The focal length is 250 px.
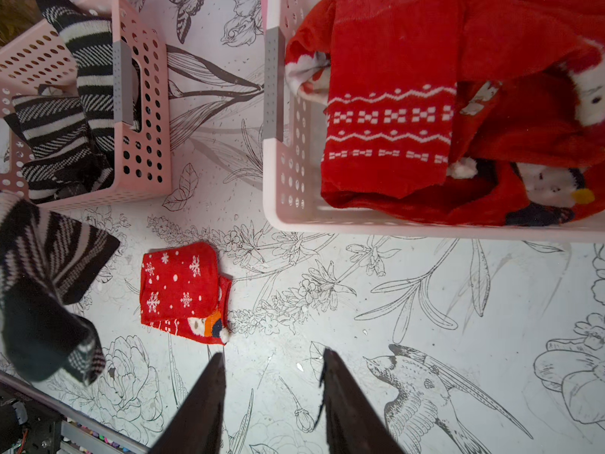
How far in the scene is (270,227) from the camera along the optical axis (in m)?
0.275

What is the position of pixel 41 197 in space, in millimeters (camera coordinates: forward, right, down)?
(274, -320, -33)

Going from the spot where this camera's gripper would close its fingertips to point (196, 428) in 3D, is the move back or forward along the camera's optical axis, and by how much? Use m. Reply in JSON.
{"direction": "back", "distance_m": 0.035}

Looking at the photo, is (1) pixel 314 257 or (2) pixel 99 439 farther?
(2) pixel 99 439

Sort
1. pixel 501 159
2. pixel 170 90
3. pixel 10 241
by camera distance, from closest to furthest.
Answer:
pixel 10 241 → pixel 501 159 → pixel 170 90

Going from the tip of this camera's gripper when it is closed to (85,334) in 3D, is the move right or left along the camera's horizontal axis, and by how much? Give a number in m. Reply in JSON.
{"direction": "left", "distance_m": 0.093}

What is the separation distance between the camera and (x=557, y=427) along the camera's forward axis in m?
0.216

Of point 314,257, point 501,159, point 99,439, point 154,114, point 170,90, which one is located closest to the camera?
point 501,159

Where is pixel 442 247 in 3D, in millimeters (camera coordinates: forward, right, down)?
(237, 119, 16)

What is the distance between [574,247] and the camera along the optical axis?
0.215 m

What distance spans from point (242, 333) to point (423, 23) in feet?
0.954

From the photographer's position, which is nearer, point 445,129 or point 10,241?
point 10,241

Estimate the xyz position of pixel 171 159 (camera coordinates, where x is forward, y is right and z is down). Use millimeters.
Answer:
(313, -173, -82)

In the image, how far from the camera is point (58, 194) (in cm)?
26.7

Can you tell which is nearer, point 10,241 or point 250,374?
point 10,241

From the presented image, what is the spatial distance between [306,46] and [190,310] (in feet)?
0.901

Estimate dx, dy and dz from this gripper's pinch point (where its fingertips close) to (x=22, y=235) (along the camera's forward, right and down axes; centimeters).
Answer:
(2.1, -13.5, -4.5)

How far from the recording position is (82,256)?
0.493ft

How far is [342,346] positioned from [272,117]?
0.205m

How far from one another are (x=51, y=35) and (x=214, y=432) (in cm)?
45.8

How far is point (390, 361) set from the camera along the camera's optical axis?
0.245m

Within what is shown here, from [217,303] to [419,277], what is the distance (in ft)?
0.672

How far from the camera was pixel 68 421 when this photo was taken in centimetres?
35.8

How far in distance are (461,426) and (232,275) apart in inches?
9.46

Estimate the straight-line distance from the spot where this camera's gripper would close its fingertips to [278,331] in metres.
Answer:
0.185

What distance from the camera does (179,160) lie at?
31.0cm

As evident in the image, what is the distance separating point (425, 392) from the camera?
238mm
